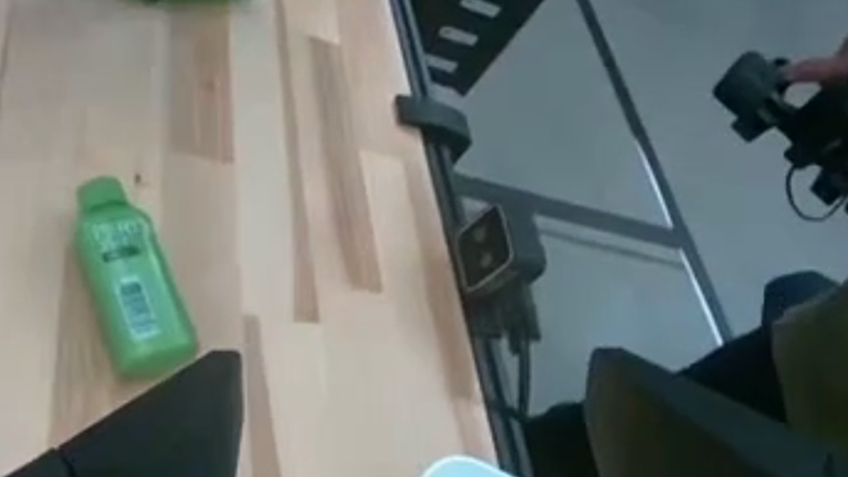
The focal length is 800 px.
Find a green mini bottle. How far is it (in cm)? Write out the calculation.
Position in the image: (142, 312)
Edge pixels: (92, 291), (166, 262)
Size in the image = sqrt((166 - 92)^2 + (291 - 262)^2) = 79 px
Actual size ≈ 3.6 cm
Distance = focal length * actual size / size in the image = 800 * 3.6 / 79 = 36.5 cm
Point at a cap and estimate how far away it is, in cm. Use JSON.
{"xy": [105, 194], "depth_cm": 39.3}
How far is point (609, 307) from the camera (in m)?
2.04
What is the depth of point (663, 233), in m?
2.36
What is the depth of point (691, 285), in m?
2.27
